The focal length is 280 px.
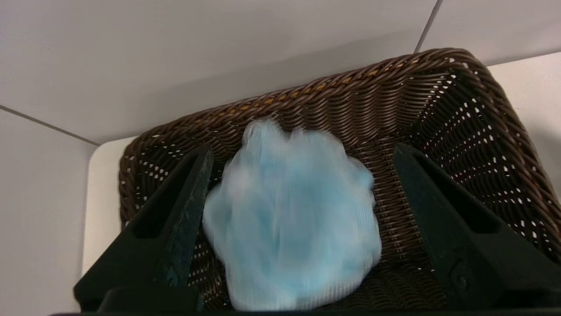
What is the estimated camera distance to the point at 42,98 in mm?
273

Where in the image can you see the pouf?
[291, 219]

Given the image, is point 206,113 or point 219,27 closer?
point 219,27

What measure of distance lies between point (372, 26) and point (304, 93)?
78mm

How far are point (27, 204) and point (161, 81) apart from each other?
0.621 feet

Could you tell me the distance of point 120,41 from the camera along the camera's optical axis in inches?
8.43

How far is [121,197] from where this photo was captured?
0.742 feet

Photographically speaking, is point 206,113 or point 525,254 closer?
point 525,254

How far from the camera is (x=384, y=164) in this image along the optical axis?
0.291 m

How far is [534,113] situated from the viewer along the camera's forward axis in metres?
0.290

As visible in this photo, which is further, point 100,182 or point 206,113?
point 100,182

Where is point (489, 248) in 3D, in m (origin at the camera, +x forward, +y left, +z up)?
(0.070, -0.053, -0.023)

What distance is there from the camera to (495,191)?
206 mm

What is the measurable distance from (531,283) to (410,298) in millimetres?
191

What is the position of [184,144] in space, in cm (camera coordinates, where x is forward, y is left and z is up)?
(26.5, 8.7, 1.1)

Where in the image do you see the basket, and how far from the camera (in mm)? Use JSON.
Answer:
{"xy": [460, 113], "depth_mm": 225}

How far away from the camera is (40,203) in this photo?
0.301 m

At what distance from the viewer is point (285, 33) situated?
0.228 m

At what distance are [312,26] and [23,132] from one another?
0.314 meters
